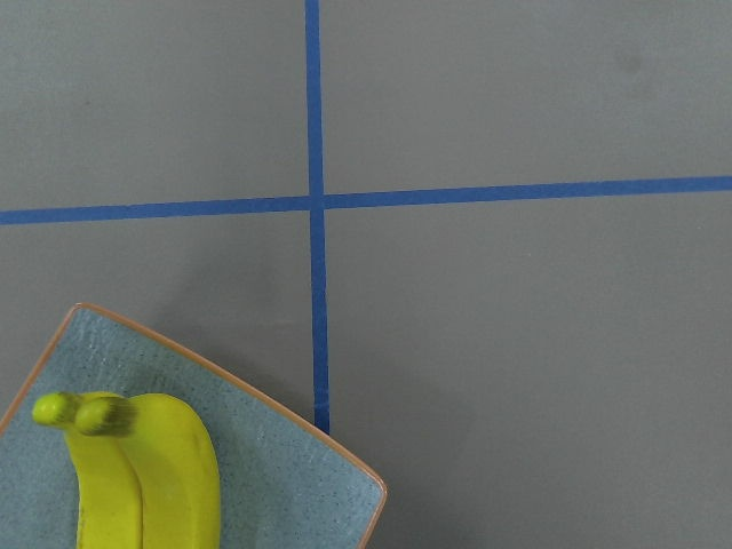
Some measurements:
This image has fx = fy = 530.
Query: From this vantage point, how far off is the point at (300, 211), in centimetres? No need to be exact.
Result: 37
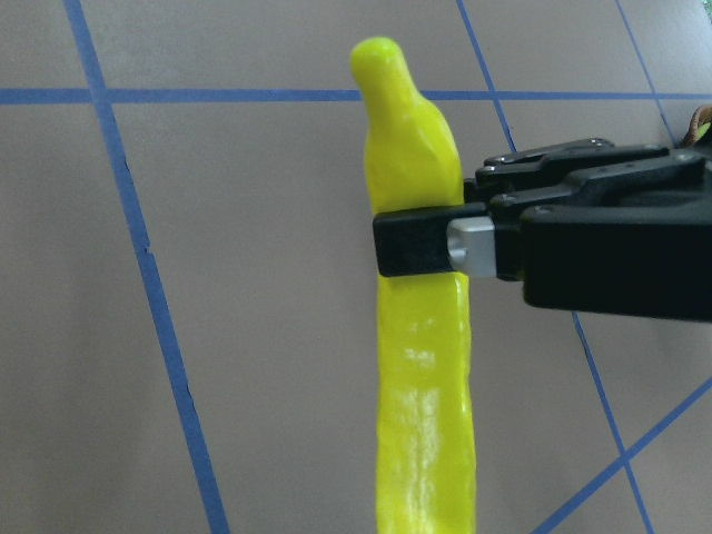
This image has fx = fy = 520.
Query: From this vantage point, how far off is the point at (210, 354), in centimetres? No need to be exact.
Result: 32
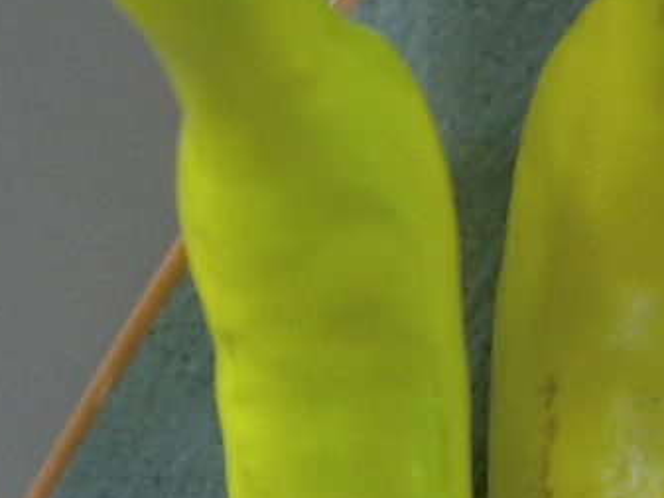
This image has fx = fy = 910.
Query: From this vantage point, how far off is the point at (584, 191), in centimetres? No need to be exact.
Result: 14
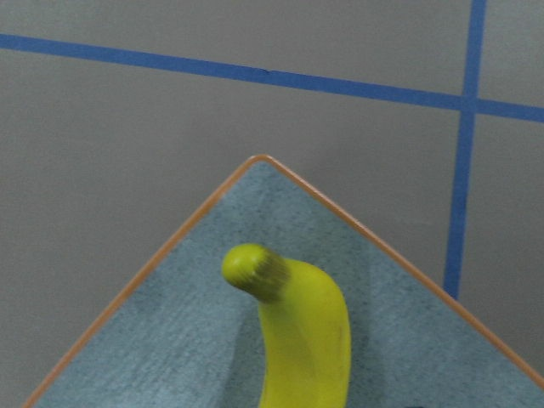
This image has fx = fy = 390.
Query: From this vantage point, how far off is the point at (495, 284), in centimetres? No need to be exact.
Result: 25
